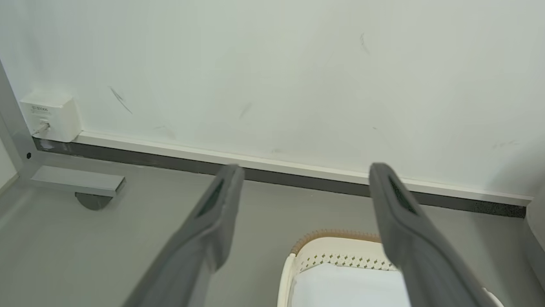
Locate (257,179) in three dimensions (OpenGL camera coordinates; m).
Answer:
(-0.034, -0.065, -0.793)

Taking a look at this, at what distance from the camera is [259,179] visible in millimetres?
789

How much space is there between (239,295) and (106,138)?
475mm

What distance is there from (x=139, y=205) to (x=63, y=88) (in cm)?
29.7

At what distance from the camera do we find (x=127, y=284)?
571mm

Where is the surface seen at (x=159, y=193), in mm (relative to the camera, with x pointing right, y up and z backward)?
(-255, -90, -738)

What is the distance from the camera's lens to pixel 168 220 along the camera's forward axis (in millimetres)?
684

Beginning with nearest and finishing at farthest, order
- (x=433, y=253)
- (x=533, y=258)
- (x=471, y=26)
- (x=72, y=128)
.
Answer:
(x=433, y=253)
(x=471, y=26)
(x=533, y=258)
(x=72, y=128)

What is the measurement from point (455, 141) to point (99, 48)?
30.14 inches

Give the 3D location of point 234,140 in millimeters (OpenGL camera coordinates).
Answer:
(-86, 30, -734)

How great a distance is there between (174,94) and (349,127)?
378 mm

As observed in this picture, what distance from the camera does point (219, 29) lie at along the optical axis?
582 mm

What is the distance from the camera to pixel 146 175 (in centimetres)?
77.8

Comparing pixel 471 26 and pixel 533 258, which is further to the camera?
pixel 533 258

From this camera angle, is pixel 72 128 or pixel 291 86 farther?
pixel 72 128

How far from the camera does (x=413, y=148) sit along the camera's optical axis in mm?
694

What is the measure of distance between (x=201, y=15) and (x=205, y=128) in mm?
247

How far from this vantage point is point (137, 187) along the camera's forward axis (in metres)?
0.74

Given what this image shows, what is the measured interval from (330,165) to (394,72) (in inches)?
10.37

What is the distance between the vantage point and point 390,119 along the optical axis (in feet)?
2.14

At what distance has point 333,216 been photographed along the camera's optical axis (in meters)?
0.73

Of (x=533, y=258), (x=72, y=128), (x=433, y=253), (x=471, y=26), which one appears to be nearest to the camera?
(x=433, y=253)
